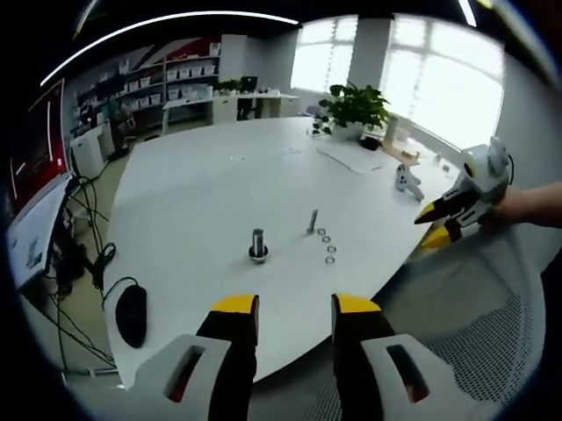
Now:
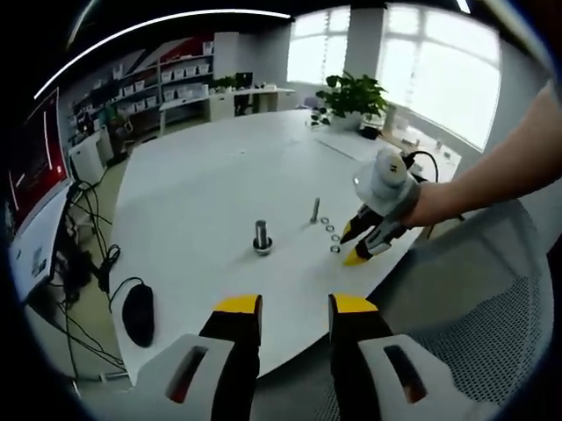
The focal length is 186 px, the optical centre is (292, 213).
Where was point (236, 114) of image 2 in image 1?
[239, 118]
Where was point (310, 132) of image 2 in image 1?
[311, 141]
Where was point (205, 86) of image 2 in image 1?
[210, 88]
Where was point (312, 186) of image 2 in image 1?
[310, 196]
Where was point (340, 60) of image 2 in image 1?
[344, 69]
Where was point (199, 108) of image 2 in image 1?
[202, 109]
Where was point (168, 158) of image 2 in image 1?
[168, 158]
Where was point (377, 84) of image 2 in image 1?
[380, 95]
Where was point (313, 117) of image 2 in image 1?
[314, 125]
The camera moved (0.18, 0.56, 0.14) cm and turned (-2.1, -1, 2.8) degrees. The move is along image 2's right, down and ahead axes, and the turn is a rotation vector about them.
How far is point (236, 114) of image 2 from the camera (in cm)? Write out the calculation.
Same point in image 1: (239, 118)
Lens distortion: too large to triangulate
Depth: about 319.7 cm
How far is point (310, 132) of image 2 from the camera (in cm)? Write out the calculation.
Same point in image 1: (311, 141)
Lens distortion: small
Corrected for the turn = (311, 141) rotated by (2.1, 1, -2.8) degrees = (311, 132)
Disparity in x = 311 - 310 = 1 px, too small to triangulate
Depth: about 86.6 cm
